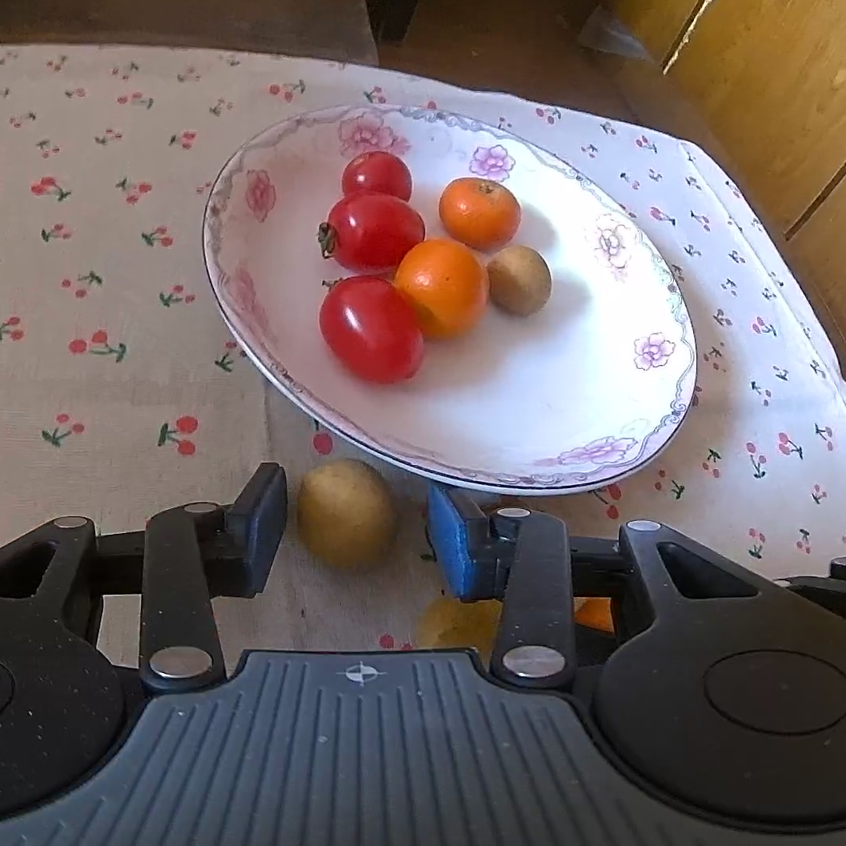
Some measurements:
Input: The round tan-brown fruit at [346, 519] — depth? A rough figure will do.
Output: about 15 centimeters
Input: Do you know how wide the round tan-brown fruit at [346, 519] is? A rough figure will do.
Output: about 3 centimeters
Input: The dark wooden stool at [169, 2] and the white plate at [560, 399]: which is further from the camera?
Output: the dark wooden stool
